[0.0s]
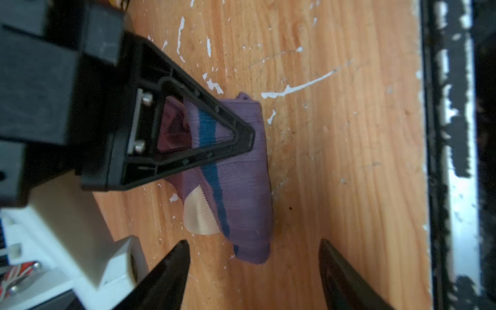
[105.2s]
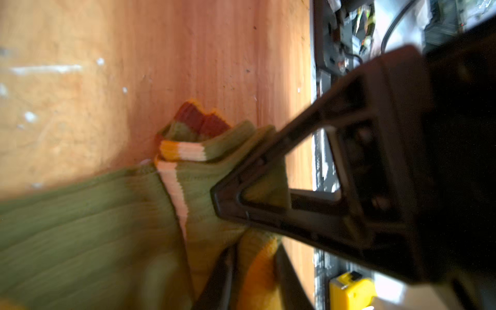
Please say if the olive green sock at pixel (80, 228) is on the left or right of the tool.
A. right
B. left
B
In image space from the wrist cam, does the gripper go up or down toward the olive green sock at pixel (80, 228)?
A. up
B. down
A
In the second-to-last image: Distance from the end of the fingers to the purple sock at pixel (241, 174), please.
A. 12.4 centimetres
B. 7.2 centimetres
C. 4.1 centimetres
C
